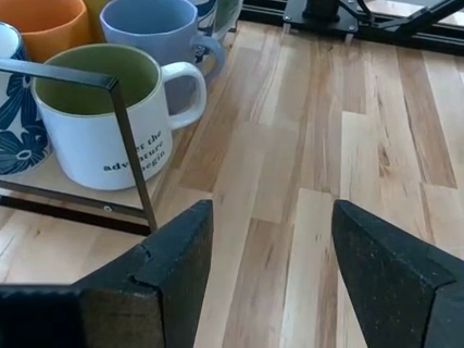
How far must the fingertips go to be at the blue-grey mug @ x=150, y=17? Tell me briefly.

Looks like 311 mm.

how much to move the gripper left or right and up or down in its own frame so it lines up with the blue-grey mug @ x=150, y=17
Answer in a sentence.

It's 108 mm left and 65 mm up in the gripper's frame.

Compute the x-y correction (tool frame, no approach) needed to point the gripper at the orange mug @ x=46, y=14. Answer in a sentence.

You'd go 209 mm left and 69 mm up.

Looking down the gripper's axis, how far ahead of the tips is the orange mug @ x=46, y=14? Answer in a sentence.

The orange mug @ x=46, y=14 is 274 mm ahead.

